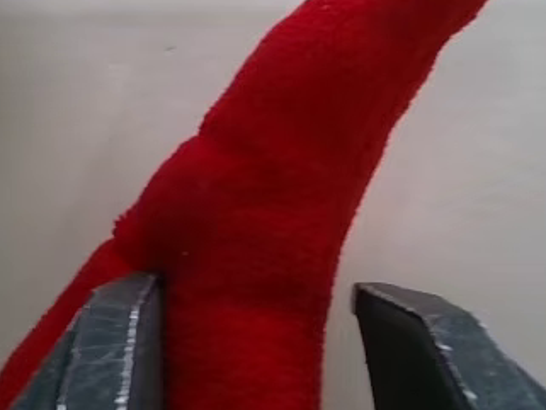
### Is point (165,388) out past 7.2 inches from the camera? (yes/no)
no

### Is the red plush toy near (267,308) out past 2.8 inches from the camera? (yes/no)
yes

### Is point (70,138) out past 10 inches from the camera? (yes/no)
no

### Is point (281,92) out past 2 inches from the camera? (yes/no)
yes

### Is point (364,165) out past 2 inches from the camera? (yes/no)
yes

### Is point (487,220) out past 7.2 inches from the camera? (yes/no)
no

